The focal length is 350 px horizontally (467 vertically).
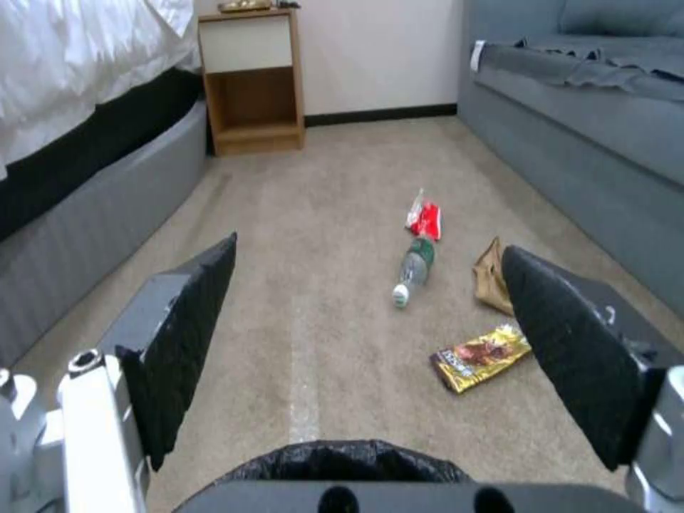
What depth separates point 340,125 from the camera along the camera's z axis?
184.4cm

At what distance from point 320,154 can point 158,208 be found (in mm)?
686

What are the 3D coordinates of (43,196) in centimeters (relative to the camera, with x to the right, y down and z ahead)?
(-61.4, -9.2, 70.2)

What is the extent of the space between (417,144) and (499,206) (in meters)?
0.57

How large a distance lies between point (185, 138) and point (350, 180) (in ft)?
1.95

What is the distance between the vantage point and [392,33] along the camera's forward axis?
1.72m

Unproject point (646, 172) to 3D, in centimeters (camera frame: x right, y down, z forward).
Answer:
(60.9, -12.5, 68.7)

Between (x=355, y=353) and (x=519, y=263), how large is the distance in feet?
1.78

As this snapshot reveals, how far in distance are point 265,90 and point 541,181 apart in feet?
4.24

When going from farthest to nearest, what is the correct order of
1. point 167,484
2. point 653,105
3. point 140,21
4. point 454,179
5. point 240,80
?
point 240,80, point 454,179, point 140,21, point 653,105, point 167,484

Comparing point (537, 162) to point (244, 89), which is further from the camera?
point (244, 89)

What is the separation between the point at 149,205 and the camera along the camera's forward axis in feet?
3.33

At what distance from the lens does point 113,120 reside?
91.1 cm

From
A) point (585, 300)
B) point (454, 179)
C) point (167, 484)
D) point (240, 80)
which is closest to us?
point (585, 300)

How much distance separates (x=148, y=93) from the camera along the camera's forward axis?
1089 millimetres

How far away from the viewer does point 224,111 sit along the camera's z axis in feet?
5.45

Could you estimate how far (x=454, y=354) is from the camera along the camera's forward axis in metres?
0.62

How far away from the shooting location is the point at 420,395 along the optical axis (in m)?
0.57

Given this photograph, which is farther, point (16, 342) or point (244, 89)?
point (244, 89)

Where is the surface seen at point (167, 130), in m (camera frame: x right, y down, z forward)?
(-0.584, -0.313, 1.149)

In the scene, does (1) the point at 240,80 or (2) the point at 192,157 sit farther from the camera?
(1) the point at 240,80

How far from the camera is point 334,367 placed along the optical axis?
0.62 m

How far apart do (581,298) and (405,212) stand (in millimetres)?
979
